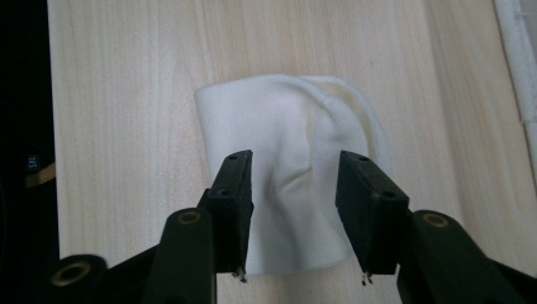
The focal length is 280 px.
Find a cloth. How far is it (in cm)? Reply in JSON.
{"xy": [279, 127], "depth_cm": 12.1}
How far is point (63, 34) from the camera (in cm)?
15.0
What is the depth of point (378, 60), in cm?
14.6
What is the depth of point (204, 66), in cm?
14.6
